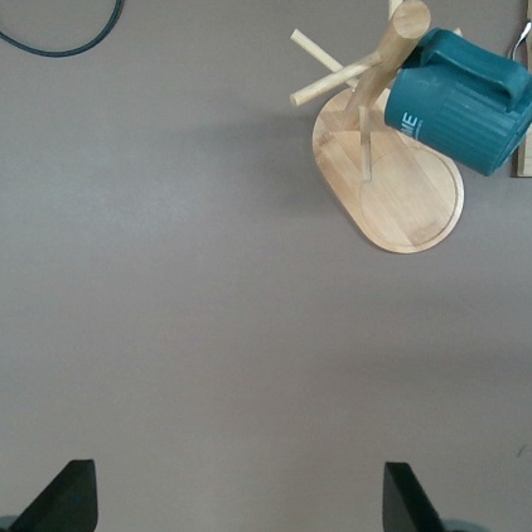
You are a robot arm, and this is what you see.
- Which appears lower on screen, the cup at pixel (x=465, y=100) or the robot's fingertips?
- In the photo, the robot's fingertips appear lower than the cup at pixel (x=465, y=100).
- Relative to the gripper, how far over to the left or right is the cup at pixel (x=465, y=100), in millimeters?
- 151 mm to the right, more or less.
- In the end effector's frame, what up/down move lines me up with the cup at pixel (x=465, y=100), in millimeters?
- Move 194 mm up.
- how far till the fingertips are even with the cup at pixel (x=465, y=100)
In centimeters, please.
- Roughly 20.3 cm ahead of the tips.
